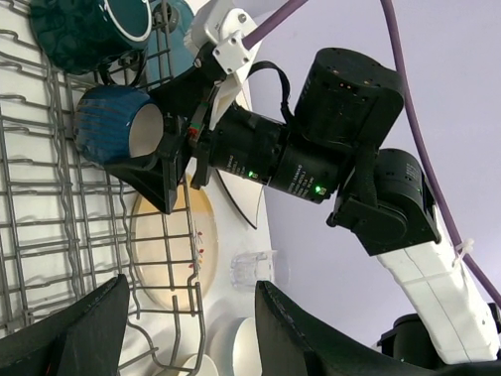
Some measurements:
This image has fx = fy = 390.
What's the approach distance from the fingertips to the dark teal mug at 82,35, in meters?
The dark teal mug at 82,35 lies ahead of the gripper tips, along the gripper axis, by 0.30 metres.
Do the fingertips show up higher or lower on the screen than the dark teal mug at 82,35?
The fingertips are lower in the image.
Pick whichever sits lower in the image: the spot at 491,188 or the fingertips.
The fingertips are lower in the image.
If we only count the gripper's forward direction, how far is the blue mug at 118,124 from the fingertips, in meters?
Measured along the approach axis, the fingertips are short of the blue mug at 118,124 by 0.23 metres.
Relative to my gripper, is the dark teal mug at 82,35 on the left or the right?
To grasp the dark teal mug at 82,35, the jaws have to slide left.
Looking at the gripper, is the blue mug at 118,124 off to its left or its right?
Aligning the TCP with the blue mug at 118,124 requires a shift to the left.
